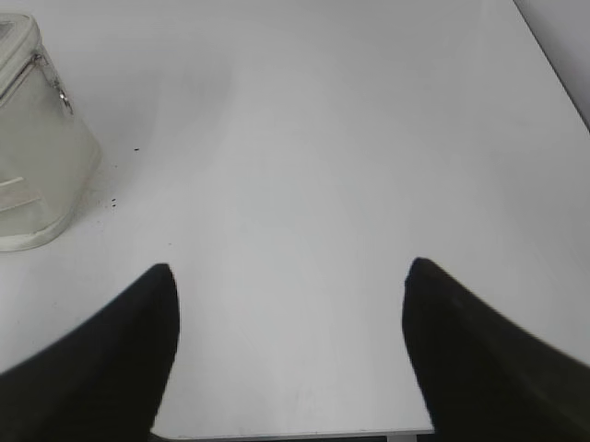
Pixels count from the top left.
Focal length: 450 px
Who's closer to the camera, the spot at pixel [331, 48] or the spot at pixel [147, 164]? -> the spot at pixel [147, 164]
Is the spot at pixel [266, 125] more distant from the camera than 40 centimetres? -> yes
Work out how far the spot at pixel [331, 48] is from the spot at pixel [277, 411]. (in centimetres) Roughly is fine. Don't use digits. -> forty-one centimetres
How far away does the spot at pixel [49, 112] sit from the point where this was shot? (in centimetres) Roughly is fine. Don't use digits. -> thirty-seven centimetres
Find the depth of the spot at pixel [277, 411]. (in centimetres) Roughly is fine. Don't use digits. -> thirty-one centimetres
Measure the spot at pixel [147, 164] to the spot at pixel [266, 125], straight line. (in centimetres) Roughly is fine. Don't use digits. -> thirteen centimetres
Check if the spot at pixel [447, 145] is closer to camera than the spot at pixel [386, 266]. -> no
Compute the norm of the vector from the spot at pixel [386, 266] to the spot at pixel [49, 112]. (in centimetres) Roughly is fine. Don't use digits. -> thirty centimetres
